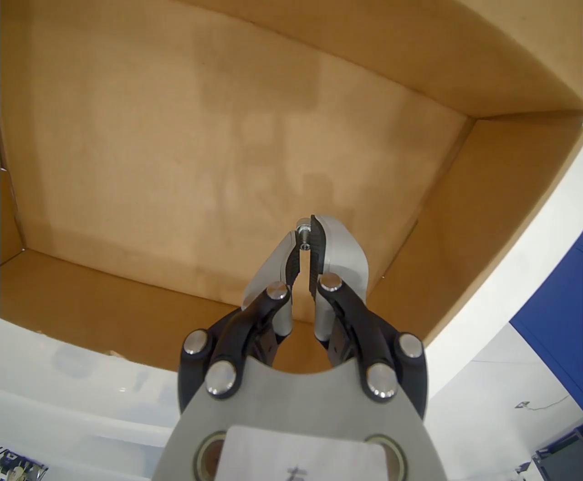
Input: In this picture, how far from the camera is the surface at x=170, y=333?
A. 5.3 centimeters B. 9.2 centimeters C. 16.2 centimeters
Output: C.
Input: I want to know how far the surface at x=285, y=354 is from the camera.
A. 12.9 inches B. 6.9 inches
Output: B.
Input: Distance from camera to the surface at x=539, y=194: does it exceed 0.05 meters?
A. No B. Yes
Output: B.
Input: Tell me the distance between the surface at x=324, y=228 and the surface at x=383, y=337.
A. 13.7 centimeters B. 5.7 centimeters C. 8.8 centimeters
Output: B.
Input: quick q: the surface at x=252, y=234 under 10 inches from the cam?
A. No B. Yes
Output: B.
